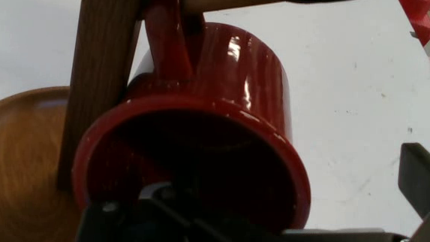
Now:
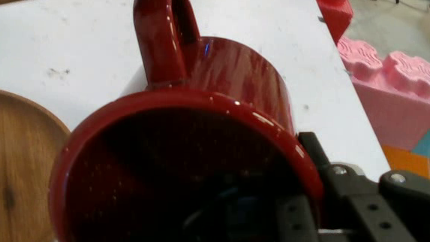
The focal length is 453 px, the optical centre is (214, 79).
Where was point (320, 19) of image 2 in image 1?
[413, 34]
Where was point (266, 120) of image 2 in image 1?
moved
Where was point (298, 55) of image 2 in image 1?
[394, 72]
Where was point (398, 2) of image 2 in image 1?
out of view
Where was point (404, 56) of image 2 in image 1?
out of view
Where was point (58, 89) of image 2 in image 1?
hidden
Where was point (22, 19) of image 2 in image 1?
hidden
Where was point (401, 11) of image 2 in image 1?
out of view
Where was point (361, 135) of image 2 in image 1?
out of view
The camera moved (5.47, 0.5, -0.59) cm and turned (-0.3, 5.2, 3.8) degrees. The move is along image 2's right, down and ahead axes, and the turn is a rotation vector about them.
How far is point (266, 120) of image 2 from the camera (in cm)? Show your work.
In image 1: it moved, so can't triangulate
Estimated depth ≈ 12.8 cm
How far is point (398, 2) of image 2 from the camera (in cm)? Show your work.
In image 1: out of view, so can't triangulate
Estimated depth ≈ 269.2 cm
